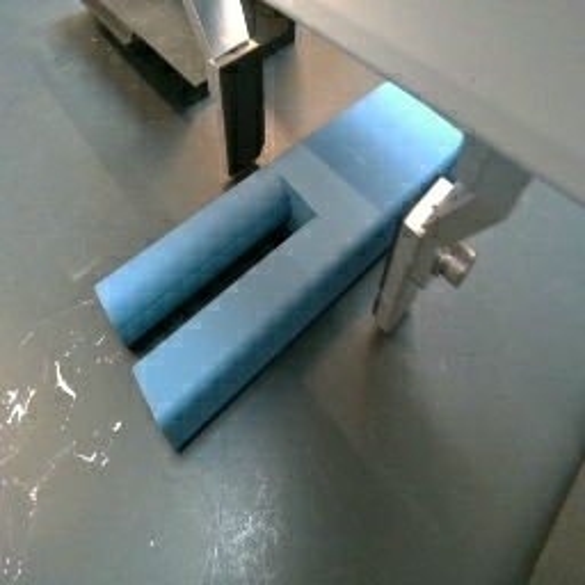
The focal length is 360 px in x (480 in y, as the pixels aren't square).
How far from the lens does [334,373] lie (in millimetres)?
128

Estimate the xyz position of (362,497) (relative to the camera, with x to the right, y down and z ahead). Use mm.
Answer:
(24, 47, 110)

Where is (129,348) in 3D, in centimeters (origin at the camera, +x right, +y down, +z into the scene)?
(-5.8, 1.5, 13.2)

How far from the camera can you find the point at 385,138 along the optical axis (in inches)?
6.07

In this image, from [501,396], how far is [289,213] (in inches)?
3.63

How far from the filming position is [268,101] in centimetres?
20.0

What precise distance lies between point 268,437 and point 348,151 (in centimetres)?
9.2

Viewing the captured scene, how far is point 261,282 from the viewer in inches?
4.76

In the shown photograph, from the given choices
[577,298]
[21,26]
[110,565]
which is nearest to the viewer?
[110,565]

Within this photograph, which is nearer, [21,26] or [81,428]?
[81,428]

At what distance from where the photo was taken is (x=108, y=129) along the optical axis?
189mm

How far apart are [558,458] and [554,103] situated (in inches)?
3.90

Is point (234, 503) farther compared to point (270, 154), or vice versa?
point (270, 154)

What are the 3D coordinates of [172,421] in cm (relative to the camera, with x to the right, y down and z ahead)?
(-3.3, 2.8, 10.5)

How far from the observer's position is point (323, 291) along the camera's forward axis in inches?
4.96

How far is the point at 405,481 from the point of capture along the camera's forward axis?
112 mm

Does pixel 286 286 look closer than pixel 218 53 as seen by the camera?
Yes

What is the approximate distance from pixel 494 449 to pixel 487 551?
2.4 cm

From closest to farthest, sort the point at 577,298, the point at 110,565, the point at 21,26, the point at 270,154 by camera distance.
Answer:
the point at 110,565
the point at 577,298
the point at 270,154
the point at 21,26

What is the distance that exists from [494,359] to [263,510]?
0.300ft

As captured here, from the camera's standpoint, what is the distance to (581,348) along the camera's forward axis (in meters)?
0.132

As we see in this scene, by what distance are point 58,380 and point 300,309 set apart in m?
0.088

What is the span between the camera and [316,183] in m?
0.142
